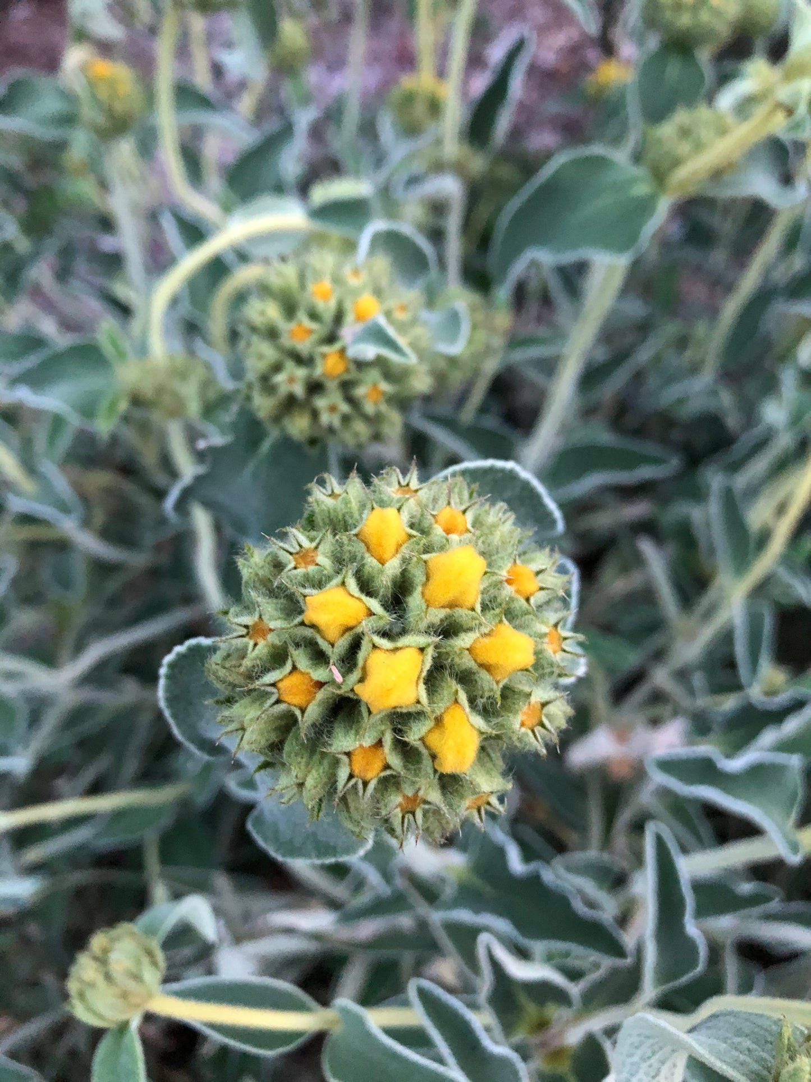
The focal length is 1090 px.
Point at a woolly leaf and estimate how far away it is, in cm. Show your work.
Location: (248, 999)
Edge pixels: (162, 988), (310, 1032)
Size in pixels = sqrt((310 - 162)**2 + (1032 - 988)**2) = 154 px
Real size ~ 2.3 cm
Distance = focal length * real size / size in pixels = 1090 * 2.3 / 154 = 16.3 cm
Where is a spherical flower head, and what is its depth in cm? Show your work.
Location: (397, 652)
Edge pixels: (287, 798), (504, 505)
Size in pixels = sqrt((504 - 287)**2 + (798 - 505)**2) = 365 px
Real size ~ 4.4 cm
Distance = focal length * real size / size in pixels = 1090 * 4.4 / 365 = 13.1 cm
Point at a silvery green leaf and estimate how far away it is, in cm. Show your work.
Location: (575, 214)
Edge pixels: (491, 247), (651, 184)
Size in pixels = sqrt((651 - 491)**2 + (247 - 184)**2) = 172 px
Real size ~ 3.2 cm
Distance = focal length * real size / size in pixels = 1090 * 3.2 / 172 = 20.3 cm
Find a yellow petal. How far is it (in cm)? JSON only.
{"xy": [390, 679], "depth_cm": 12.2}
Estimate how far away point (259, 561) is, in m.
0.14
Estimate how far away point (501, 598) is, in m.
0.13
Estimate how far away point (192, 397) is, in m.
0.20
